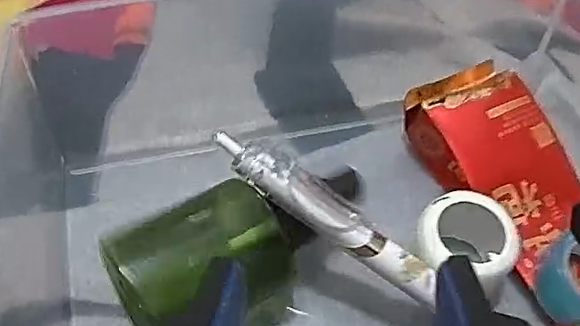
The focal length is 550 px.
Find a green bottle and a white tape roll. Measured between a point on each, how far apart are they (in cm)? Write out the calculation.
Green bottle: at (155, 263), depth ≈ 14.6 cm
White tape roll: at (464, 223), depth ≈ 19.2 cm
Difference in the image plane ≈ 9.7 cm
Depth difference = 19.2 - 14.6 = 4.6 cm
Total distance = sqrt(difference in the image plane^2 + depth difference^2) = sqrt(9.7^2 + 4.6^2) = 10.7 cm
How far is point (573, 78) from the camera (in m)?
0.257
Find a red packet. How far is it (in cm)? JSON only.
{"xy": [478, 130], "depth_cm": 22.1}
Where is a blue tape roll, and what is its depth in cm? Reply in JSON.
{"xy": [558, 291], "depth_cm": 18.1}
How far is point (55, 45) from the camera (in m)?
0.181
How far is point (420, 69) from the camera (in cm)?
25.3
